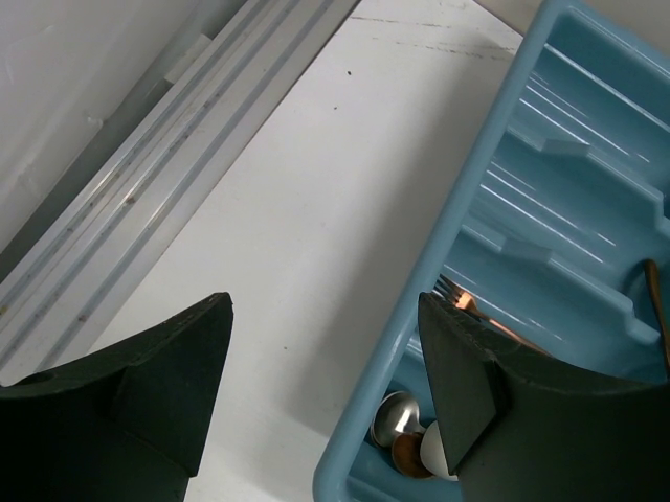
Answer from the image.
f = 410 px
Should the hand be moved left or right to match up with the silver spoon?
right
How far does the TCP still need to travel forward to reach the level of the tray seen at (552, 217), in millimeters?
224
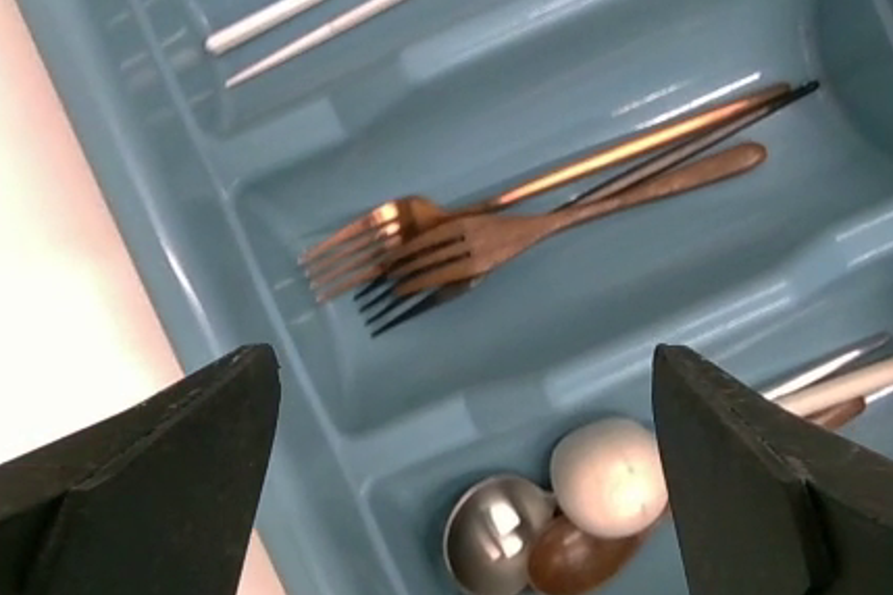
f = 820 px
How far does the TCP still need to travel forward to reach the level of the copper fork seen at (469, 246), in millimeters?
133
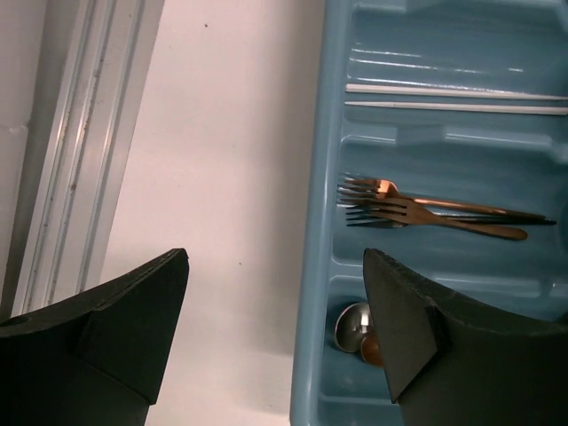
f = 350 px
How far does the TCP still need to travel forward to reach the level of the fork seen at (401, 210), in millimeters?
132
